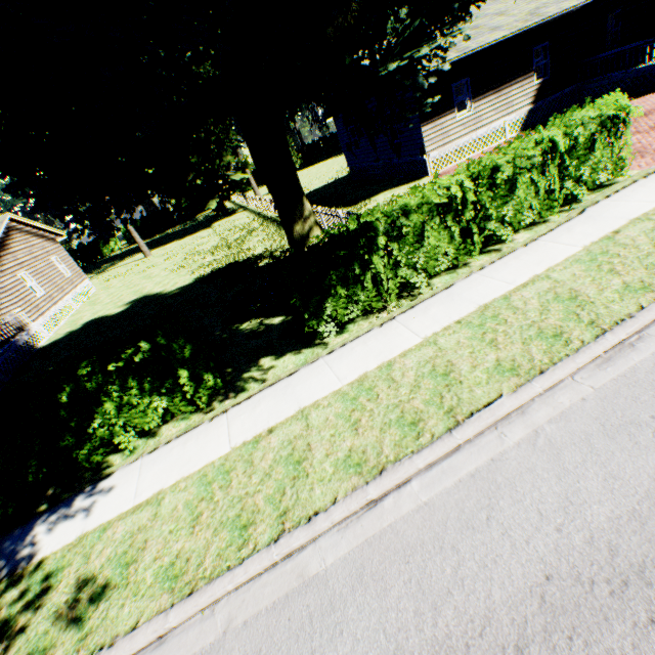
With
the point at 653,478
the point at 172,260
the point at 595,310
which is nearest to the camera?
the point at 653,478

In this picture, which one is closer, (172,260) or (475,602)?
(475,602)

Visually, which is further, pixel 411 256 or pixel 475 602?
pixel 411 256

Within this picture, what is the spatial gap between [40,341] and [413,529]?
22106 mm

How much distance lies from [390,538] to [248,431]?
310 centimetres

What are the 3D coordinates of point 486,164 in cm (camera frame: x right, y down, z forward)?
(353, -362, 726)

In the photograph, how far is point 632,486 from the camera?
328 centimetres

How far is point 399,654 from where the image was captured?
2898mm

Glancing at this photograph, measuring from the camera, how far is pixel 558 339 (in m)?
5.03

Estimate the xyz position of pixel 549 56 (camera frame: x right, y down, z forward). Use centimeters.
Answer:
(1149, -1404, 1698)

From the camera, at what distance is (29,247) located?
70.1ft

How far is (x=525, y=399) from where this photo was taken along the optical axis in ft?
14.6

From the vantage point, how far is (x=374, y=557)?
3.61 meters

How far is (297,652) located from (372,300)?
6025 millimetres

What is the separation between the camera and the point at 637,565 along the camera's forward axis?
9.24ft

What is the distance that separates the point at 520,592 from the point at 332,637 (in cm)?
181

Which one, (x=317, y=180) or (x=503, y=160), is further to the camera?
(x=317, y=180)

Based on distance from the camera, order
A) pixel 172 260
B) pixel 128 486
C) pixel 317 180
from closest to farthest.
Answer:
1. pixel 128 486
2. pixel 172 260
3. pixel 317 180

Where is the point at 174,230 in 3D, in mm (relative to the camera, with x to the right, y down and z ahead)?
(-22148, -14000, 47406)

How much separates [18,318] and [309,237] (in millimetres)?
19609

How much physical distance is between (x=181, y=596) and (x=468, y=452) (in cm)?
389

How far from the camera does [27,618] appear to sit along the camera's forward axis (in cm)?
440

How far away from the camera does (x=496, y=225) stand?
7.83 metres
